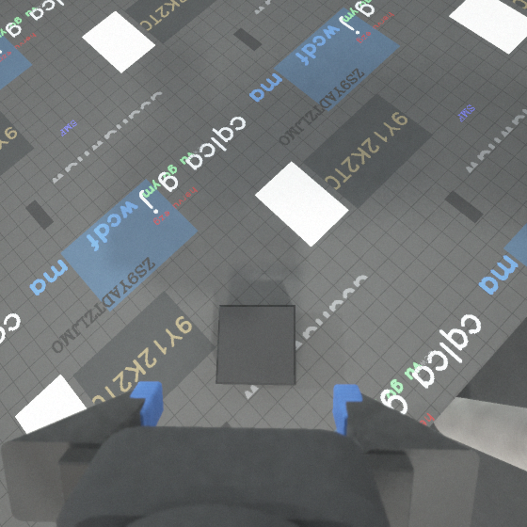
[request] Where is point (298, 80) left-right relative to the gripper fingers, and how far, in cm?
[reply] 2.9 cm to the right
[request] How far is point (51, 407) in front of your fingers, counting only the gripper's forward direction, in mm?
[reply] 97 mm
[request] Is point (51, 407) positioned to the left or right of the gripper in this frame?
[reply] left
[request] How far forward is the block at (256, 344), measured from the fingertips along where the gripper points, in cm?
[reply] 8.3 cm
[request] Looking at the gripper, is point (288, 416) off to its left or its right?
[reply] right
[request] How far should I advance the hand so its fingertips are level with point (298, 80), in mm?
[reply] 213 mm
